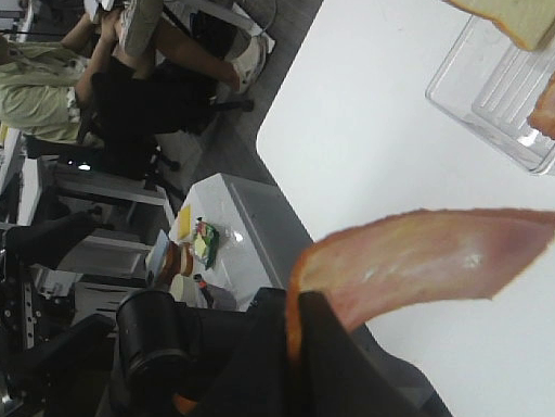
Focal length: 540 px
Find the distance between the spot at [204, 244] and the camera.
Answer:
1.294 m.
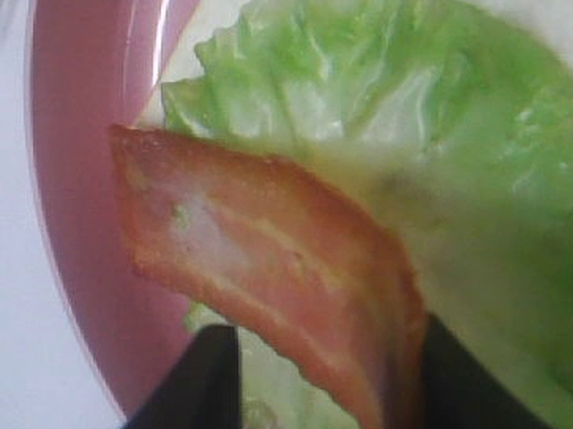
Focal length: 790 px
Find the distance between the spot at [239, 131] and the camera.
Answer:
0.170 m.
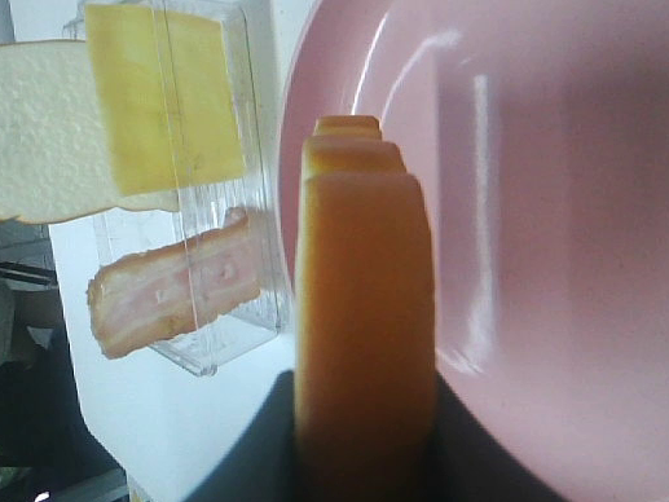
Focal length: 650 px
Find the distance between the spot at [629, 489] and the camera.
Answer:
0.194 m.
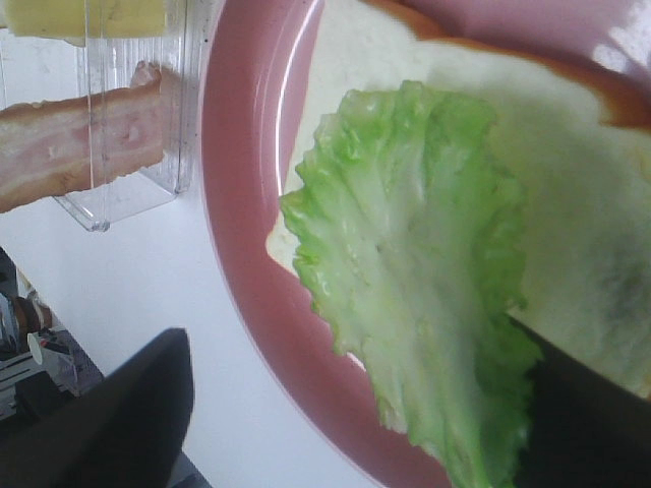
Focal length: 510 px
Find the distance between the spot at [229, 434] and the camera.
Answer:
0.317 m.
